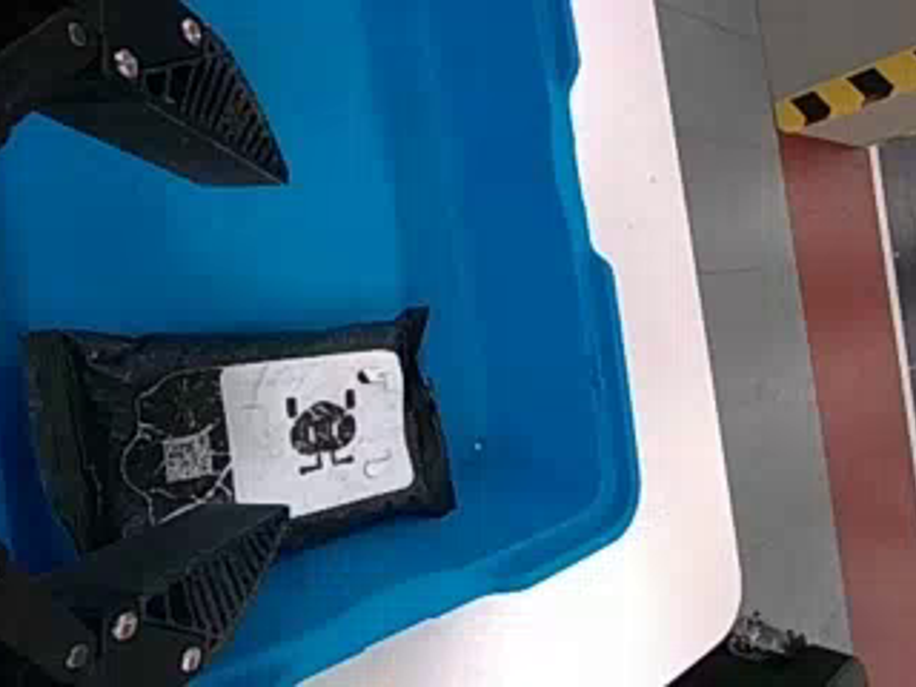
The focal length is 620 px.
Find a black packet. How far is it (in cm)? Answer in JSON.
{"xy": [259, 419], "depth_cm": 22.0}
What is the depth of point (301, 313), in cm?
26.6
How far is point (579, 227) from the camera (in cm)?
27.8
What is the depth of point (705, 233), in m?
1.864
